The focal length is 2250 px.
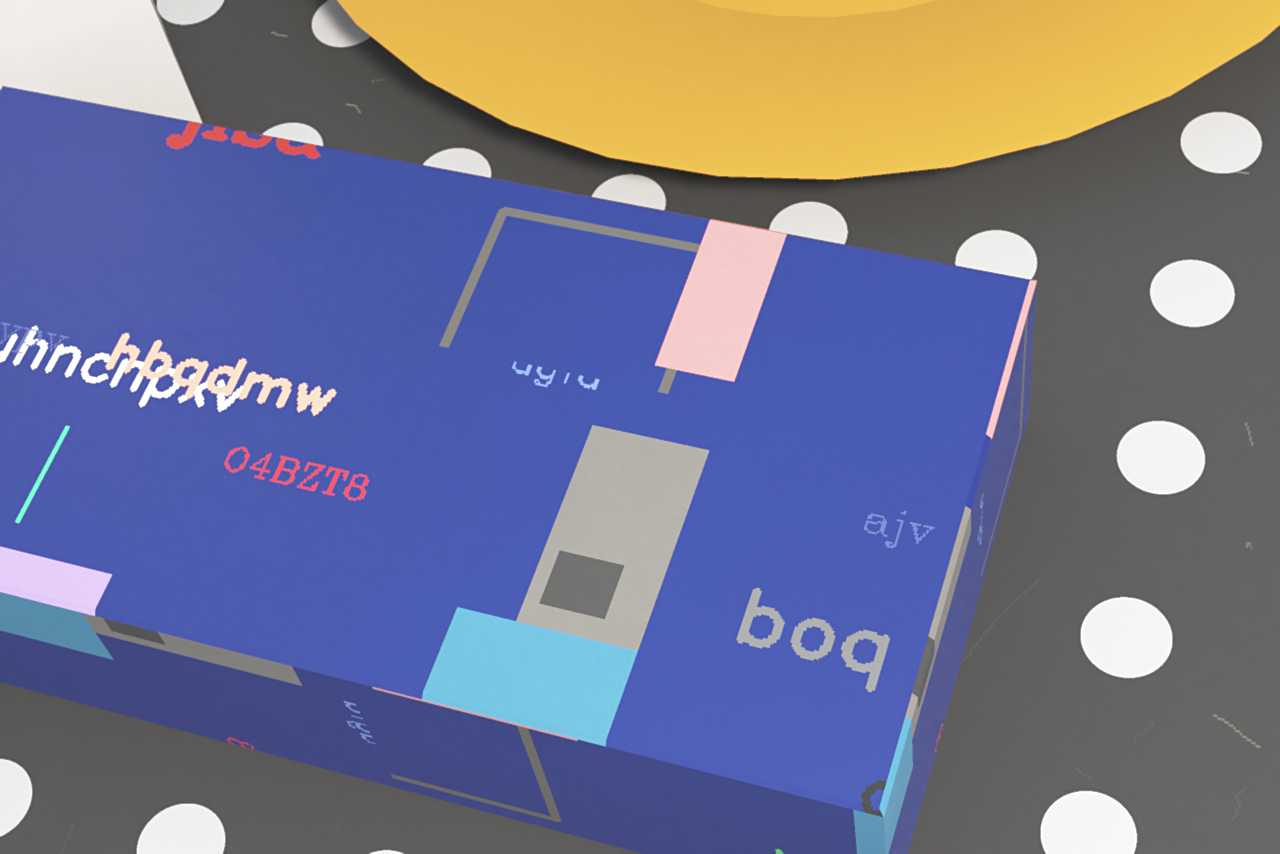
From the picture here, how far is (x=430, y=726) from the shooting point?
0.314 meters

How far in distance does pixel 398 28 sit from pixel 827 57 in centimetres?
7.7

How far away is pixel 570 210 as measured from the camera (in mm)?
348

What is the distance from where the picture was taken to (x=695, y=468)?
1.050ft

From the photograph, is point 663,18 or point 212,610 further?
point 663,18

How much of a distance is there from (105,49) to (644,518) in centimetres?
14.1

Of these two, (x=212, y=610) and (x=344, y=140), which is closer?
(x=212, y=610)

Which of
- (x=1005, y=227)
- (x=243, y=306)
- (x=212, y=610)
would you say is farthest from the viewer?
(x=1005, y=227)

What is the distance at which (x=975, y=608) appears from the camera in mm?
345

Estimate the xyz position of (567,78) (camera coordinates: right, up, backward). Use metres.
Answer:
(-0.013, 0.061, -0.396)

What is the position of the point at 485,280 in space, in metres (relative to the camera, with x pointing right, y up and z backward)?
(-0.024, 0.022, -0.342)

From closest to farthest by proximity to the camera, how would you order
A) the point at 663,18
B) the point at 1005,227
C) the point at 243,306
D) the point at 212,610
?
the point at 212,610 → the point at 243,306 → the point at 1005,227 → the point at 663,18

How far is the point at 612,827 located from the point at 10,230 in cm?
13.6

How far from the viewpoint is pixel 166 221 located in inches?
14.01

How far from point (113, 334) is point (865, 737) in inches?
5.24

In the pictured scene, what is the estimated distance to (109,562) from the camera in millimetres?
323

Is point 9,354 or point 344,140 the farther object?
point 344,140

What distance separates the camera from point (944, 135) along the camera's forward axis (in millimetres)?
377

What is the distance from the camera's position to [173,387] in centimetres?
33.8

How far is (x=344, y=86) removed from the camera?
42.0 cm

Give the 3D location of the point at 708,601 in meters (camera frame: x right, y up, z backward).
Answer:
(0.009, -0.024, -0.308)

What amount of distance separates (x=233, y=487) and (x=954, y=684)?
111 millimetres
